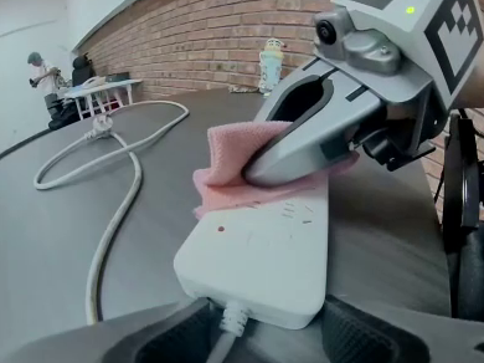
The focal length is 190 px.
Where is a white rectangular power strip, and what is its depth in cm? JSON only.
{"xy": [258, 257], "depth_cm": 10.2}
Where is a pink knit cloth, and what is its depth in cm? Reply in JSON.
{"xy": [220, 184], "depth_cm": 13.4}
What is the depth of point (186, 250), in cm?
10.0
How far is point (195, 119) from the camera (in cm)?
37.5
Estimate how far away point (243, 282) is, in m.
0.090
